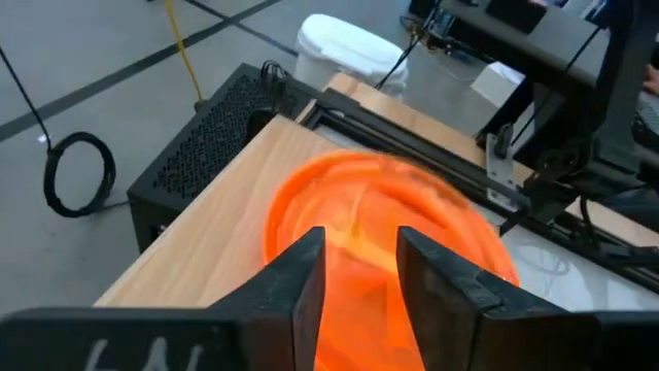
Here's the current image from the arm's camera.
The actual distance between the point at <350, 205> and the point at <421, 287> is close to 100 mm.
The estimated depth of the point at <421, 287> from the camera is 83 mm.
For the point at <244, 163> versus the point at <403, 266>, closer to the camera is the point at <403, 266>.
Relative to the camera, the point at <420, 284> sits at a depth of 83 mm.
Taking depth into account, the point at <244, 163> and the point at <390, 239> are 94 mm apart.
The point at <390, 239> has a depth from the camera of 177 mm.
From the point at <403, 266> to the point at <420, 284> it is 14 mm.
